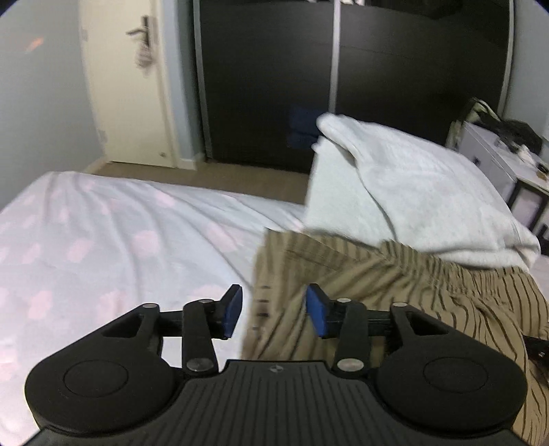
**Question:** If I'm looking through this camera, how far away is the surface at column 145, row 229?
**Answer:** Its depth is about 0.447 metres.

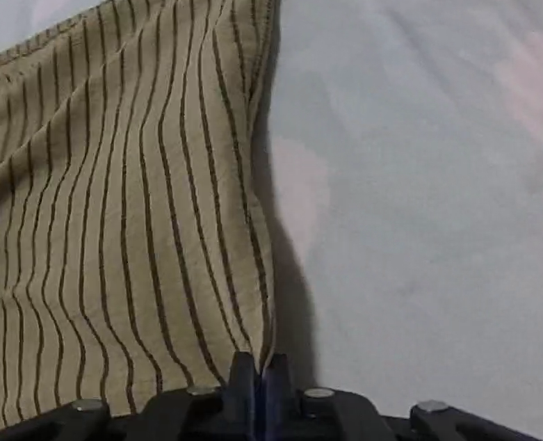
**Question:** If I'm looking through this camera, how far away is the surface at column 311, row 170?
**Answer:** Its depth is about 0.202 metres.

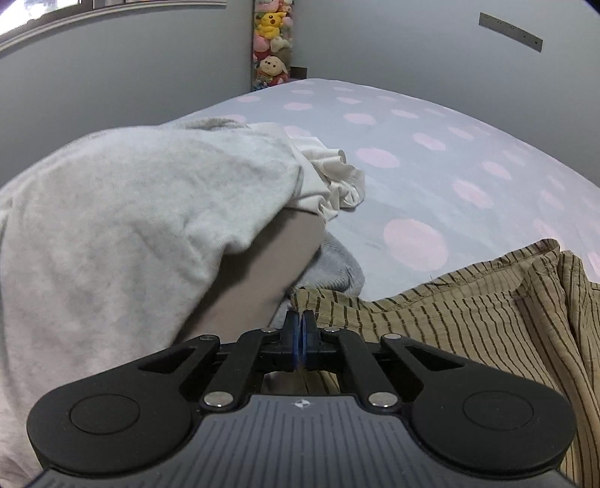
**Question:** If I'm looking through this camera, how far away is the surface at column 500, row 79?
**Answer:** Its depth is about 1.066 metres.

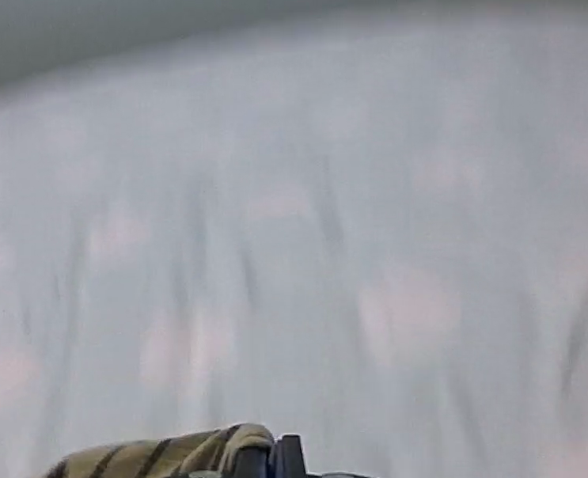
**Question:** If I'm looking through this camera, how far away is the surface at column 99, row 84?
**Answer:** Its depth is about 1.056 metres.

